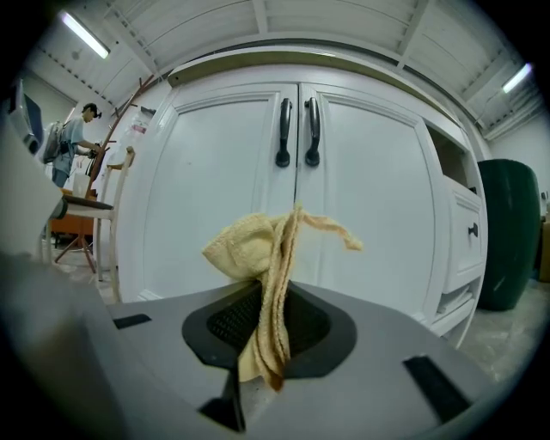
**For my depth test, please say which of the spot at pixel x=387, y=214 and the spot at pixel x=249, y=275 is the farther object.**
The spot at pixel x=387, y=214

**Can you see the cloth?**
Yes

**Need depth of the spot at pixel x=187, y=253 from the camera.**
15.7 cm

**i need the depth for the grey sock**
Not visible

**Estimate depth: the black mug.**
Can't see any black mug

